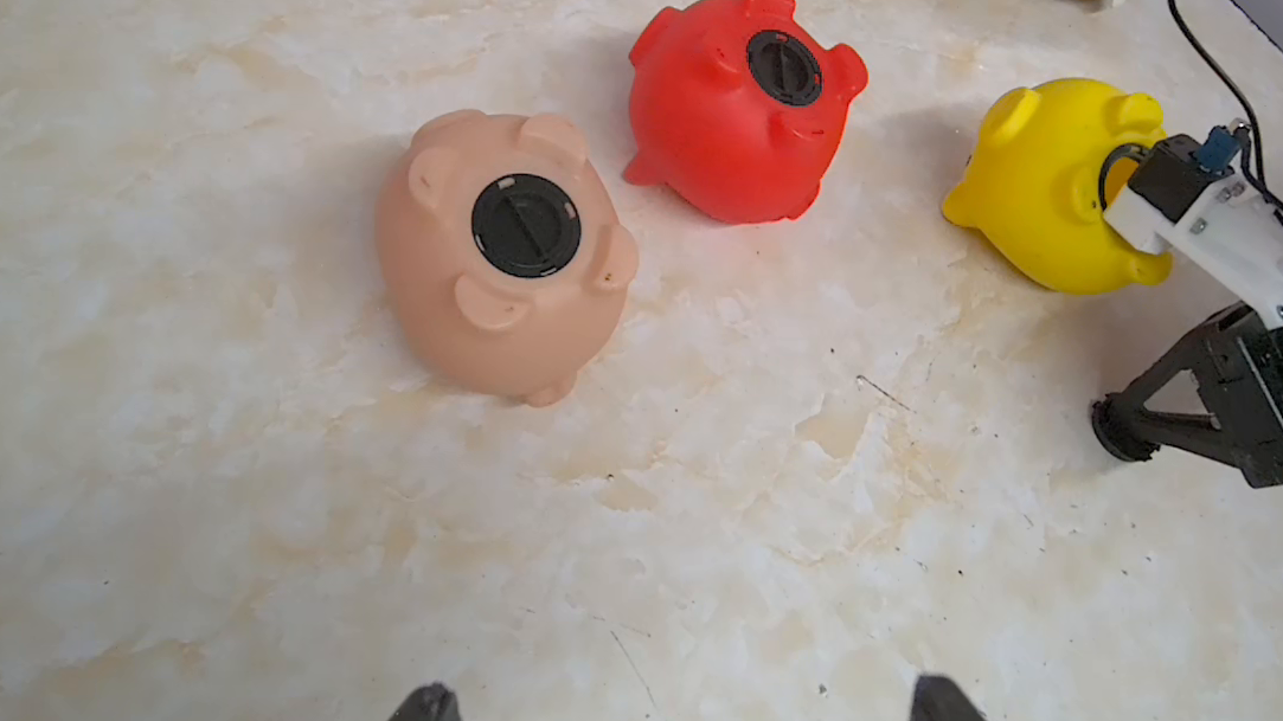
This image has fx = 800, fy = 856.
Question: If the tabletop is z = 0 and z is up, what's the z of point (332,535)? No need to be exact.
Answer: 0 inches

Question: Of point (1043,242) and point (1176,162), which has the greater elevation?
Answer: Point (1176,162)

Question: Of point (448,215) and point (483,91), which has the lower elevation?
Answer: Point (483,91)

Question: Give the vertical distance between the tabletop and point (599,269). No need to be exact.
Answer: 4 inches

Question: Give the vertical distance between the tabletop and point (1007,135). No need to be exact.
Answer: 3 inches

